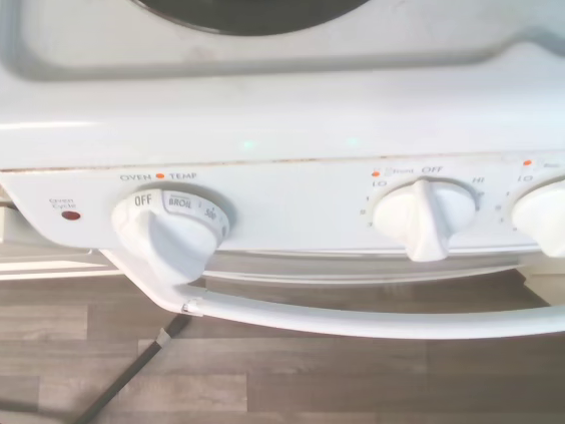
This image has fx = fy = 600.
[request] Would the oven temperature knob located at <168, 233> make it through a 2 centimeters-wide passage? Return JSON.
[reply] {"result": false}
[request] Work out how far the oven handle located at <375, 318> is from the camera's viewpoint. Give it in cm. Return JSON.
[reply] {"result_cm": 38.8}
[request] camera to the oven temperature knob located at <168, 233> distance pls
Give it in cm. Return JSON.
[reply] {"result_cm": 29.1}
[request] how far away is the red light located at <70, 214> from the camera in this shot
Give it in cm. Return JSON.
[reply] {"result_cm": 31.8}
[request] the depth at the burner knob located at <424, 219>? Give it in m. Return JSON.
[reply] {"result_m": 0.286}
